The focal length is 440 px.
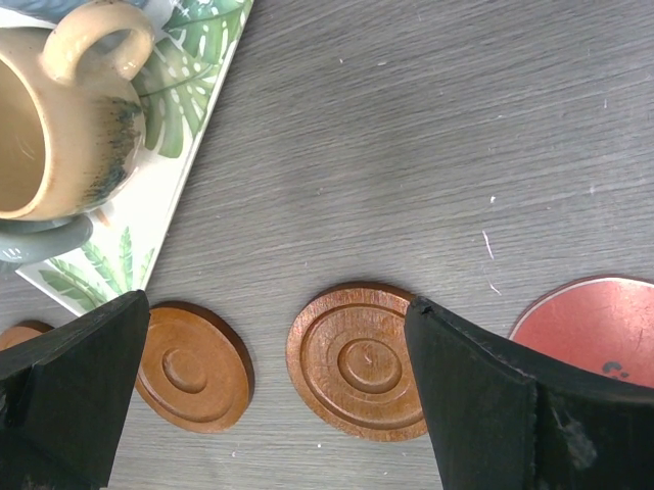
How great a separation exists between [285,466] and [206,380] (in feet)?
0.30

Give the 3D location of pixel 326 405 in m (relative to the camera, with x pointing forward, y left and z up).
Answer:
(0.298, 0.001, -0.109)

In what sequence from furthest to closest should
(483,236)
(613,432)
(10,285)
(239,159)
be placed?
(10,285) > (239,159) > (483,236) > (613,432)

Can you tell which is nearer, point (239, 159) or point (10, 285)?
point (239, 159)

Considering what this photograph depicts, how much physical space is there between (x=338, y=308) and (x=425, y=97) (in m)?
0.13

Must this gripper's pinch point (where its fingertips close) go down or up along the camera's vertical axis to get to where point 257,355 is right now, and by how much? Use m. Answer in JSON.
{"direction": "down", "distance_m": 0.060}

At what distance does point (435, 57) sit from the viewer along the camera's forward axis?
0.23m

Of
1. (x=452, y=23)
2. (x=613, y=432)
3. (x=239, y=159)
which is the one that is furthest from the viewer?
(x=239, y=159)

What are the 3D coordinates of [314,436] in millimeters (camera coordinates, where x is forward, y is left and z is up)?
(322, 10, -141)

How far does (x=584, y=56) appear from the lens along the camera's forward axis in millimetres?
211

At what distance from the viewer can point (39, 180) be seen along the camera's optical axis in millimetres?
241

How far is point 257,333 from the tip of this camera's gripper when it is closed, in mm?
168

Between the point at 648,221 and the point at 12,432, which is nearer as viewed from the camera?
the point at 12,432

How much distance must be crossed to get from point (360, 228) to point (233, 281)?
9.7 cm

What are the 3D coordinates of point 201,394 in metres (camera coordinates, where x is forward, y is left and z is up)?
(0.329, 0.096, -0.115)

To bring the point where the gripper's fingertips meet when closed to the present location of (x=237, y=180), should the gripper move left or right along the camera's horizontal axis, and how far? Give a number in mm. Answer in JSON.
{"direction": "left", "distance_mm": 39}

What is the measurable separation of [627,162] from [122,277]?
0.32 metres

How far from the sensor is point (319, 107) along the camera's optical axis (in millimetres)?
248

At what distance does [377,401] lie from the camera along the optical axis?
28.7cm

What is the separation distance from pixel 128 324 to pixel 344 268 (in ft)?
0.54

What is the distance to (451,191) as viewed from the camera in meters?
0.24

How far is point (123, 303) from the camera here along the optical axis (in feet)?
0.41

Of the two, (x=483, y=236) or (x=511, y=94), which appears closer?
(x=511, y=94)

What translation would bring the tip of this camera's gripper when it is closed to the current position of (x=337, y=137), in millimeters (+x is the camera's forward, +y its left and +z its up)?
(102, -24, 80)

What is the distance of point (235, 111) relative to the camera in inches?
10.27

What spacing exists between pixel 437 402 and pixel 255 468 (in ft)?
0.92

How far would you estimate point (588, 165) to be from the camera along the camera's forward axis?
0.733ft
